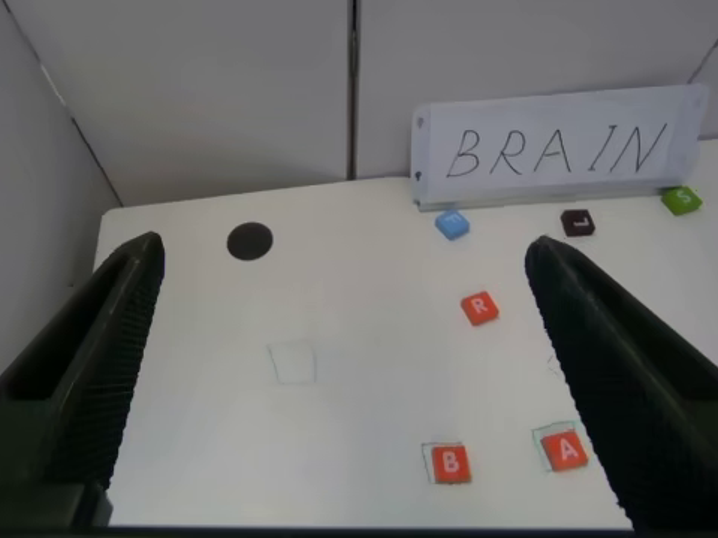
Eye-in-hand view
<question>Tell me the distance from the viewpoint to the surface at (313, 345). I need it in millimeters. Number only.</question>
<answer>532</answer>
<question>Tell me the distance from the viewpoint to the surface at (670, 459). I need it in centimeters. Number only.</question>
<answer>8.0</answer>
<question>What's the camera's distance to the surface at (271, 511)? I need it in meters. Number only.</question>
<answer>0.442</answer>
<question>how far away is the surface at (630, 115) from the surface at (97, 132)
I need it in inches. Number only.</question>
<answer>25.5</answer>
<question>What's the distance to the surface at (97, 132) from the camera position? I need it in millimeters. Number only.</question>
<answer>567</answer>
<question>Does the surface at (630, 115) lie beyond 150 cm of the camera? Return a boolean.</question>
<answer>False</answer>
